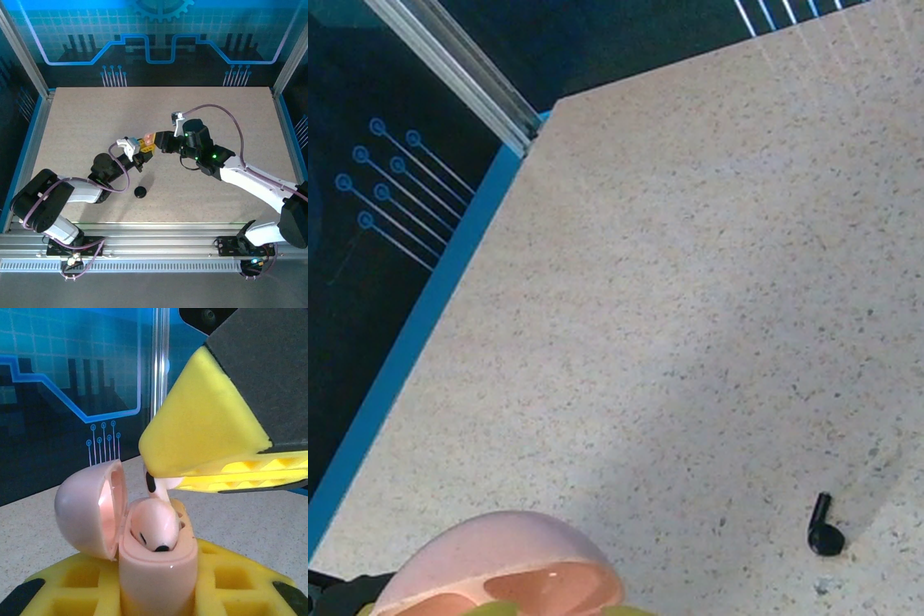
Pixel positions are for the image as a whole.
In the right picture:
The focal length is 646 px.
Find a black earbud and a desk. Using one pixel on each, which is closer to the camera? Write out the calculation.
Black earbud: at (824, 525), depth ≈ 30.8 cm
Desk: at (813, 246), depth ≈ 40.1 cm
Depths: 30.8 < 40.1
Closer: black earbud
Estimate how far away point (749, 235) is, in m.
0.441
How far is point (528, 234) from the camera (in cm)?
63.5
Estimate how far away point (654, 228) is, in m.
0.510
